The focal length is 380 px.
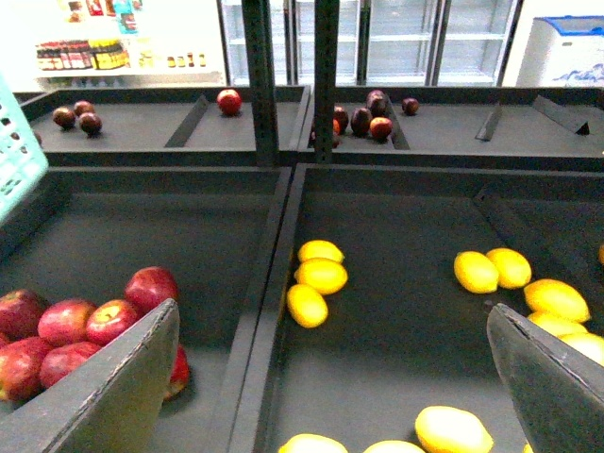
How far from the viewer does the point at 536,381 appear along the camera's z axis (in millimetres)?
82

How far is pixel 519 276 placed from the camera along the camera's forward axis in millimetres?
641

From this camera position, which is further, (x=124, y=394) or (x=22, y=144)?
(x=22, y=144)

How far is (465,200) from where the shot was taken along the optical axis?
947 mm

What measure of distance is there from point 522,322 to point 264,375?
401mm

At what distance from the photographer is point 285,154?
1.01m

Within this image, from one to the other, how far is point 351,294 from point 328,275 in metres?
0.06

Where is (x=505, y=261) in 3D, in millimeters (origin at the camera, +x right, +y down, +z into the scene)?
(359, 55, 662)

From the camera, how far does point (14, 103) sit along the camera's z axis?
461mm

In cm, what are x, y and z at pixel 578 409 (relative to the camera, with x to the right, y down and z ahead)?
(5.3, 3.4, 7.2)

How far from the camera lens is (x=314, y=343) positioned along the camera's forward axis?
0.59 m

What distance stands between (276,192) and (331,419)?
507 millimetres

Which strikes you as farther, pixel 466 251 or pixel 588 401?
pixel 466 251

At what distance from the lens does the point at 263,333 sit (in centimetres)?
50.0

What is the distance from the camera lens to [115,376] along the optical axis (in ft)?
0.23

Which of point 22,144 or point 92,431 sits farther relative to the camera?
point 22,144

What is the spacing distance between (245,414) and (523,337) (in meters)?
0.38

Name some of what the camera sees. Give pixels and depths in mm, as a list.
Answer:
- upright post [326, 76]: 825 mm
